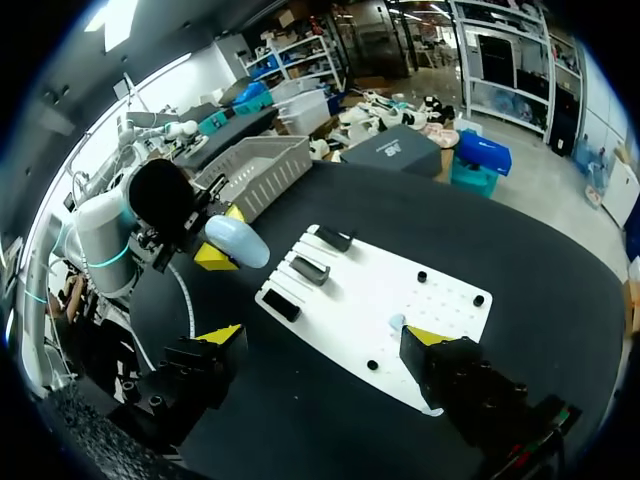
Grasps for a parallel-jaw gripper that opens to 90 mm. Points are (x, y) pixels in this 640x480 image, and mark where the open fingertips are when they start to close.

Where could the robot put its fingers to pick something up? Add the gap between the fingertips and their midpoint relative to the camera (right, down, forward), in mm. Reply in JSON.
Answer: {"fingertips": [[277, 321], [295, 296]], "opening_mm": 43, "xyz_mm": [-51, 78, 274]}

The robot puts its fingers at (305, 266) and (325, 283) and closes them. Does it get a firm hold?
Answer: No

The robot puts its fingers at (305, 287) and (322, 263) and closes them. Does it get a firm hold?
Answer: Yes

